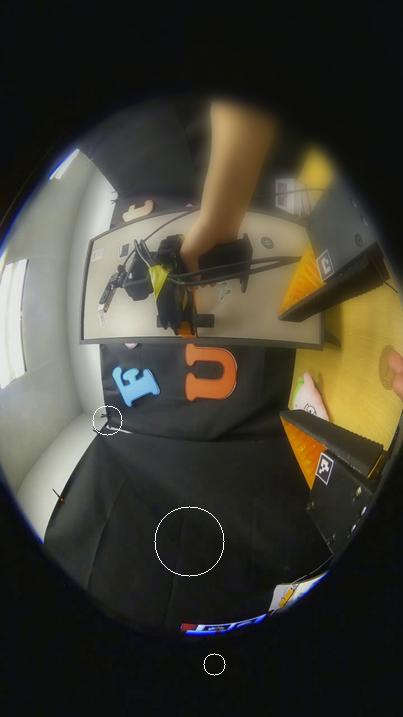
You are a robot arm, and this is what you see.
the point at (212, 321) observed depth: 16.7 inches.
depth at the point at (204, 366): 36.8 inches.
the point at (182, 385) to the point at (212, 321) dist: 24.3 inches.
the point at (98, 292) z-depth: 17.4 inches.
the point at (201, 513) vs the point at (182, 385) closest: The point at (201, 513).
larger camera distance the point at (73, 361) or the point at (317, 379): The point at (73, 361).
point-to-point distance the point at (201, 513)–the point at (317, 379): 32.0 inches.
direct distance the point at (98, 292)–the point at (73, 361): 71.1 inches.
